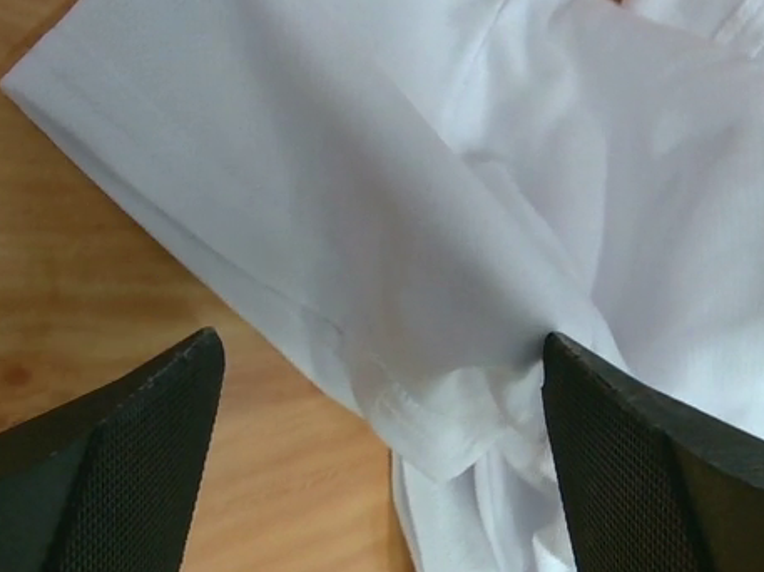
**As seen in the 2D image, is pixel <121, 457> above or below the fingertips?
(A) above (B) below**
B

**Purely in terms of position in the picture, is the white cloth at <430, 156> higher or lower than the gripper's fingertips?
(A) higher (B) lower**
A

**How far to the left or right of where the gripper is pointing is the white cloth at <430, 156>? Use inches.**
0.4 inches right

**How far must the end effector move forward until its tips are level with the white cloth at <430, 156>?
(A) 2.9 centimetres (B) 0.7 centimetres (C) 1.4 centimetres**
A

